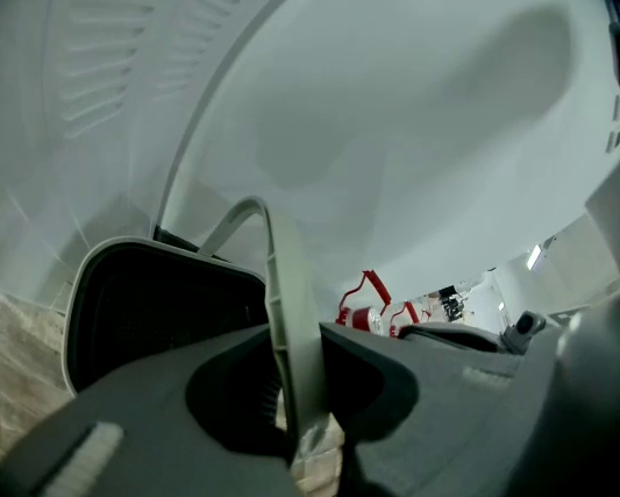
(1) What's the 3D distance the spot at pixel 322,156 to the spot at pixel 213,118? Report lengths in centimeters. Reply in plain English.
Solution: approx 18.1cm
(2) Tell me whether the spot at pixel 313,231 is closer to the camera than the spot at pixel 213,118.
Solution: No
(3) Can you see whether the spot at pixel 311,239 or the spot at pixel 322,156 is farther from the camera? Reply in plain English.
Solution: I think the spot at pixel 311,239.
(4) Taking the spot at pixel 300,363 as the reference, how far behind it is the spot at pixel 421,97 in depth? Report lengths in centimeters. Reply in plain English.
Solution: About 8.6cm further away.
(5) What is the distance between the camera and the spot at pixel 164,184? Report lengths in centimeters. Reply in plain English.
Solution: 25.8cm from the camera.
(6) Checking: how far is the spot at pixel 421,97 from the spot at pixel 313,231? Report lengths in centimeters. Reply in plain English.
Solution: It's about 31.9cm.
